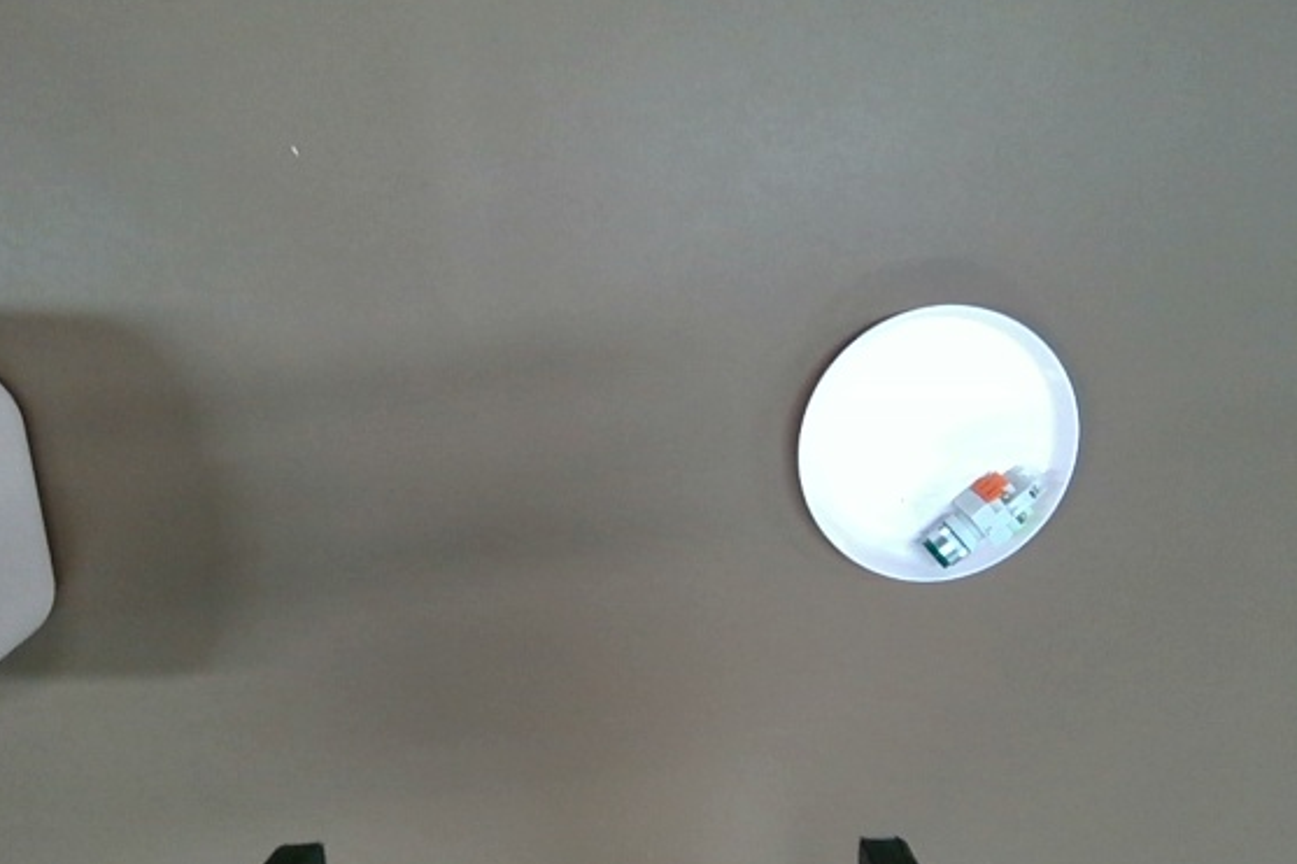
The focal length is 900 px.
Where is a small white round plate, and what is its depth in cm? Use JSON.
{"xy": [944, 397], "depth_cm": 59.2}
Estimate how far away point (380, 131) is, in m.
0.54
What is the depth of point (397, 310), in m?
0.57
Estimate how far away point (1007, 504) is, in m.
0.58
